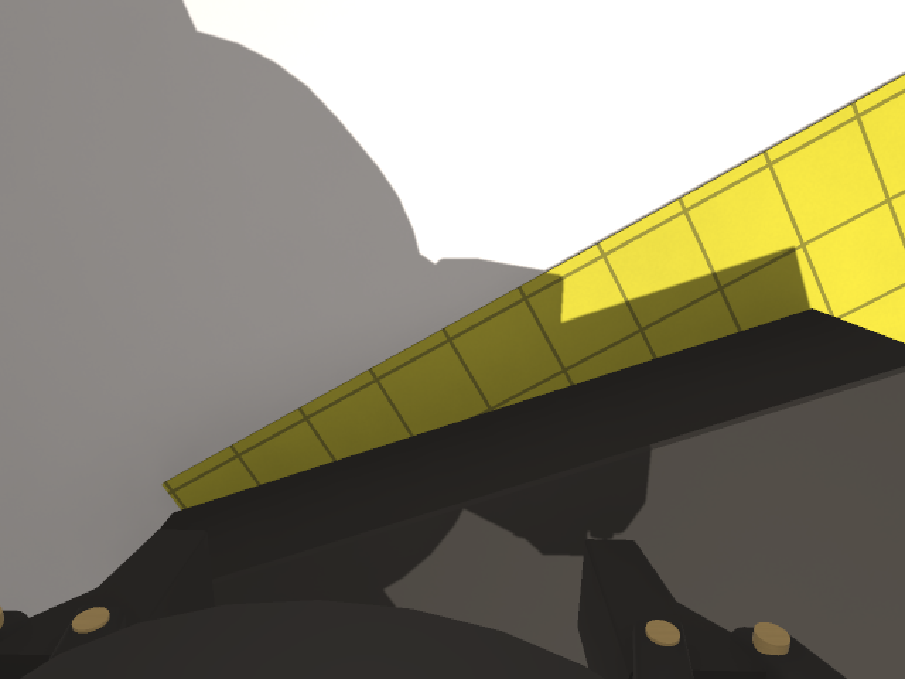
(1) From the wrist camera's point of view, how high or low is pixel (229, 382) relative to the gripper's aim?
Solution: Jog 1.7 cm up.
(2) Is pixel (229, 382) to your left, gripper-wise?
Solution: Yes.
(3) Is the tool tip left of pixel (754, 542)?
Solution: Yes.
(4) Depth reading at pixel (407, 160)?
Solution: Somewhere near 15.3 cm.
